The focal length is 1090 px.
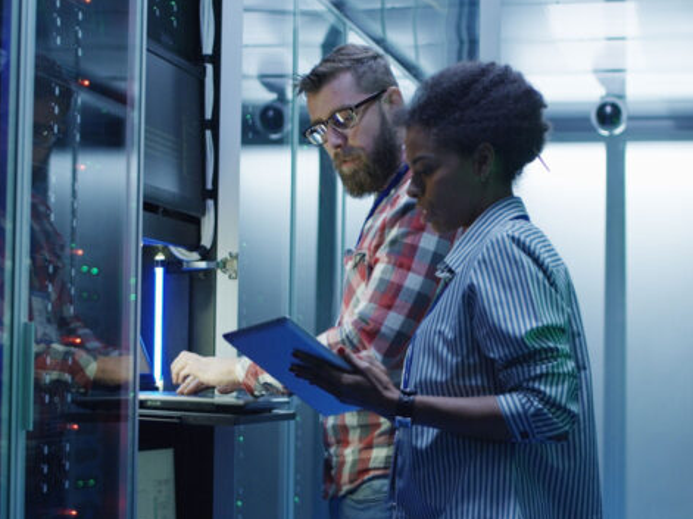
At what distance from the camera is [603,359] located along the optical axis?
5.71 meters

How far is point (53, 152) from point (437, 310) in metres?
0.76

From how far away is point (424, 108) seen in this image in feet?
5.47

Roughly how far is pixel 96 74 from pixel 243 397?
0.88m

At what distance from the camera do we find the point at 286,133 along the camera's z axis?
353cm

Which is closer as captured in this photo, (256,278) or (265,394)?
(265,394)

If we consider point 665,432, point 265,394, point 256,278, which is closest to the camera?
point 265,394

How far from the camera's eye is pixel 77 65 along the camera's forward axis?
6.57 feet

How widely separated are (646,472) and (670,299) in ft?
3.00

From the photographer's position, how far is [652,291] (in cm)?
568

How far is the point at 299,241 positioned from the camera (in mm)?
3528

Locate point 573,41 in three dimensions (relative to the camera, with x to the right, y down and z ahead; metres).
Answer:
(1.10, -1.06, 5.23)

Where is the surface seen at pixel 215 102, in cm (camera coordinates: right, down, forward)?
(-40, -49, 337)

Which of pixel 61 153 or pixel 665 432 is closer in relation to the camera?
pixel 61 153

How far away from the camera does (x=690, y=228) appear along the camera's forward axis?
223 inches

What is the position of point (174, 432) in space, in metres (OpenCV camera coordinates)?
(-0.46, 0.47, 2.94)

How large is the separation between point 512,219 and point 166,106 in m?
1.80

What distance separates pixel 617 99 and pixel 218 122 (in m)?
3.09

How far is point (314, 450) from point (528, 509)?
2.13m

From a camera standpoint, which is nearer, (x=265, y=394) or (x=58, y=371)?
(x=58, y=371)

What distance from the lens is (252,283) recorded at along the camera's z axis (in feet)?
10.9

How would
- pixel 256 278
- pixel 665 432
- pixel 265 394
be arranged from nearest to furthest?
pixel 265 394 → pixel 256 278 → pixel 665 432

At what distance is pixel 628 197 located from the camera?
18.7 ft
